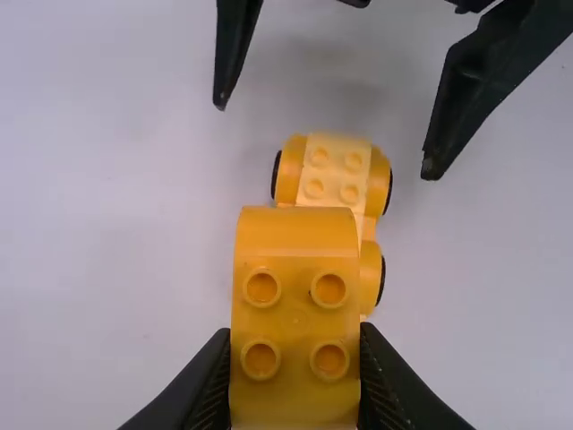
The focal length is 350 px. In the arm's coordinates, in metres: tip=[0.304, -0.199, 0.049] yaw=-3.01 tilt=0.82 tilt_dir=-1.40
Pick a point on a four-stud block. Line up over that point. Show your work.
Four-stud block: pixel (295, 313)
Where the gripper would land: (295, 345)
Offset right in the picture ≈ 0.001 m
Offset up in the picture ≈ 0.007 m
Picture right, in the arm's axes = (cos(yaw), sin(yaw)) = (cos(-3.01), sin(-3.01)) = (-0.991, -0.131)
Picture up, in the arm's axes = (-sin(yaw), cos(yaw)) = (0.131, -0.991)
Move = offset right × picture right + offset up × picture up = 0.001 × (-0.991, -0.131) + 0.007 × (0.131, -0.991) = (0.000, -0.007) m
Target = tip + move = (0.304, -0.199) + (0.000, -0.007) = (0.304, -0.206) m
Distance to move = √(0.000² + (-0.007)²) = 0.007 m
Lined up before moving (within 0.02 m)? 0.007 < 0.02, so yes
